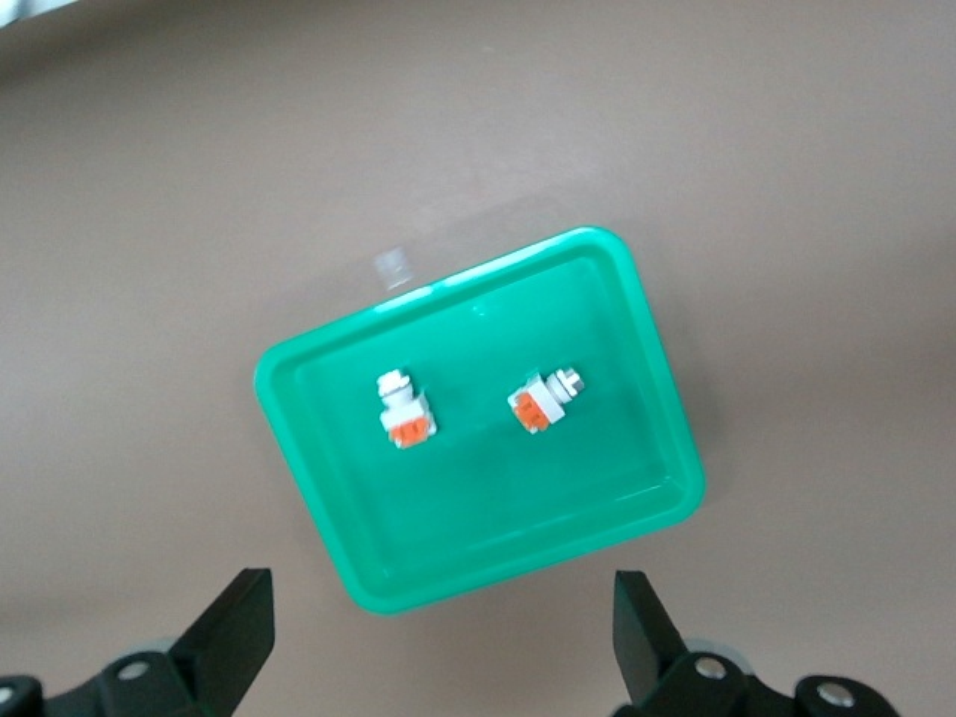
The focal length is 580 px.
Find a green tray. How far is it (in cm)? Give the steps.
Position in the image: (486, 504)
Endpoints: (303, 493), (665, 361)
Span in the image = sqrt((665 - 303)**2 + (493 - 361)**2) = 385 px
True span ~ 33.1 cm
Depth = focal length * true span / span in the image = 580 * 33.1 / 385 = 49.9 cm
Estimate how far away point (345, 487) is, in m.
0.54
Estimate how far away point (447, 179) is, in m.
0.49
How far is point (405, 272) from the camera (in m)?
0.51
